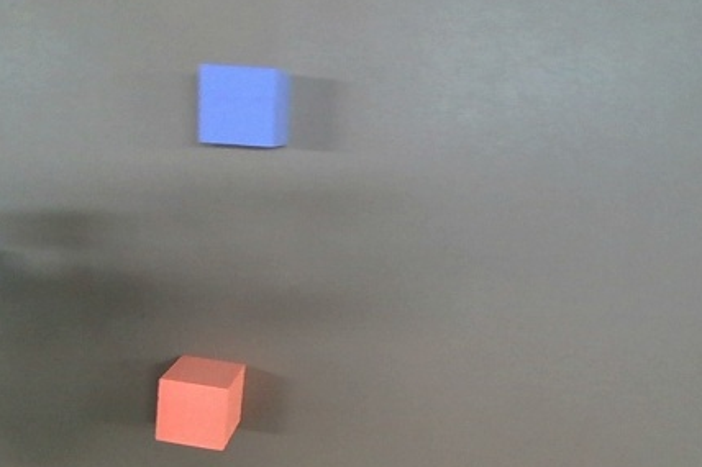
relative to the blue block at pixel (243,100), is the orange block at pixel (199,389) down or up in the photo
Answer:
down
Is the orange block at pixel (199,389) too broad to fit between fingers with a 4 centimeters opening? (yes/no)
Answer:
yes
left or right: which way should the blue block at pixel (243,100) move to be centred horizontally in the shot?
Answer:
right
